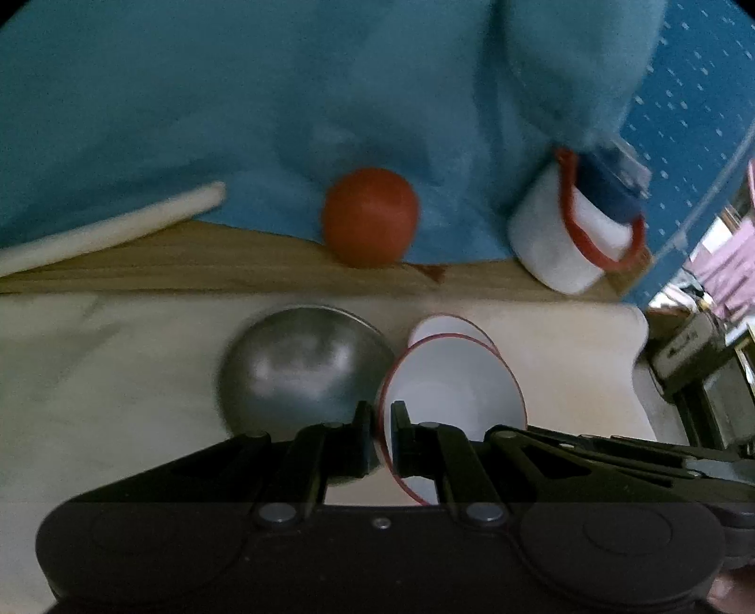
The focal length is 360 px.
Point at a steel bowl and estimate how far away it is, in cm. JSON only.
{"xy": [302, 367], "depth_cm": 23.7}
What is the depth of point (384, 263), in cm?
25.1
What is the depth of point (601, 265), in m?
0.251
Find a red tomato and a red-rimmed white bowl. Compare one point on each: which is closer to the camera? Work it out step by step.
Red tomato: pixel (371, 212), depth ~ 21.5 cm
Red-rimmed white bowl: pixel (452, 380), depth ~ 17.2 cm
Depths: 17.2 < 21.5
Closer to the camera: red-rimmed white bowl
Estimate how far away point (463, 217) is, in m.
0.300
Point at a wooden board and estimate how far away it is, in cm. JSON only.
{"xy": [192, 254], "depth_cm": 21.7}
